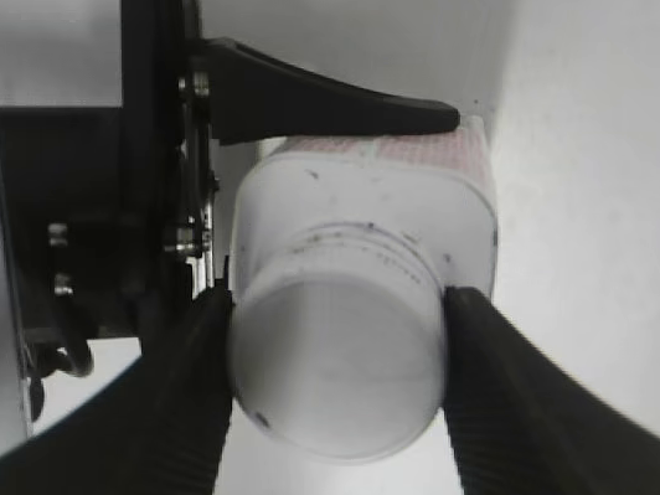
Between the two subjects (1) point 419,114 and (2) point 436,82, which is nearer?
(1) point 419,114

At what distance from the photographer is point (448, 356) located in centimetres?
10.4

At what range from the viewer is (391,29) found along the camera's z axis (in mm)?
195

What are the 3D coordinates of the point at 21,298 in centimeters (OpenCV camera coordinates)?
(-7.0, 1.1, 14.2)

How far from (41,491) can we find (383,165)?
81 mm

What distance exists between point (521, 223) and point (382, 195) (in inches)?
4.36

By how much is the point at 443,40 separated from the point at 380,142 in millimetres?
66

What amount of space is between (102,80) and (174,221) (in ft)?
0.34

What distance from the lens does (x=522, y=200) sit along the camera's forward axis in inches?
8.22

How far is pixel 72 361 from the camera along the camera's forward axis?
16.2cm

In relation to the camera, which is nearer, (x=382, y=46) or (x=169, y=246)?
(x=169, y=246)

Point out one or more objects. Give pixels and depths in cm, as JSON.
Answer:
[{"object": "cap", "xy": [336, 365], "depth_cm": 10.1}]

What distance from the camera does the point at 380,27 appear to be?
0.20m

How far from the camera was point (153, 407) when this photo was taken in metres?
0.08

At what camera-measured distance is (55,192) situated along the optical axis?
5.36 inches

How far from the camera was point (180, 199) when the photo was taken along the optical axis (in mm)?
155

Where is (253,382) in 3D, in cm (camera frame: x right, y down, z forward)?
(-1.3, 2.3, 10.5)

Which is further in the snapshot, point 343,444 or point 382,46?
point 382,46
